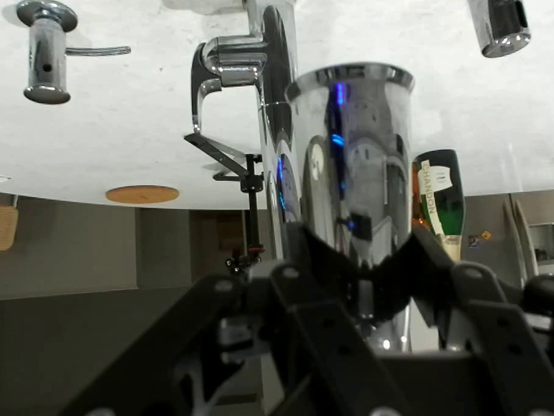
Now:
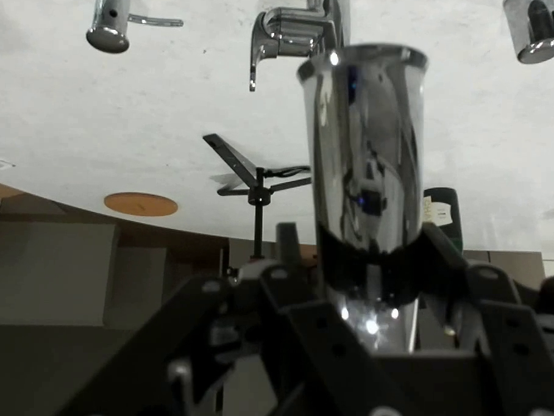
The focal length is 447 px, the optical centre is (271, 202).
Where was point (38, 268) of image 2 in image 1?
[69, 242]
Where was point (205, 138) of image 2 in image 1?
[185, 138]
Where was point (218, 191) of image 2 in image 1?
[214, 177]
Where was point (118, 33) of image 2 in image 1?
[56, 88]
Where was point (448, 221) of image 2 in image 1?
[448, 184]
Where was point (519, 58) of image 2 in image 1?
[484, 53]
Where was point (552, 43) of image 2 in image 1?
[517, 37]
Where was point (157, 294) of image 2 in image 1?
[185, 255]
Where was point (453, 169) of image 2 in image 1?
[449, 132]
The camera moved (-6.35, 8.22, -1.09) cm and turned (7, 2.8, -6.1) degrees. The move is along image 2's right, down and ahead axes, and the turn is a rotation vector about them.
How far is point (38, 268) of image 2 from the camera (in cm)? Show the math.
Match in image 1: (69, 242)
Lens distortion: small
With the camera's turn undone = (69, 242) rotated by (-7, -2.8, 6.1) degrees = (32, 276)
Shift in y = 276 - 268 = 8 px, too small to triangulate
Depth ≈ 508.4 cm
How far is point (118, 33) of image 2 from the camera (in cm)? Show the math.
Match in image 1: (56, 88)
Lens distortion: small
With the camera's turn undone = (56, 88) rotated by (-7, -2.8, 6.1) degrees = (45, 119)
Shift in y = 119 - 33 = 86 px
Pixels from centre = 119 - 202 = -83 px
Depth = (focal length * move down - pixels from centre * move ahead) / shift = (447 * 8.22 - (-83) * (-1.09)) / 86 = (3674.34 - 90.47) / 86 = 3583.87 / 86 = 41.7 cm
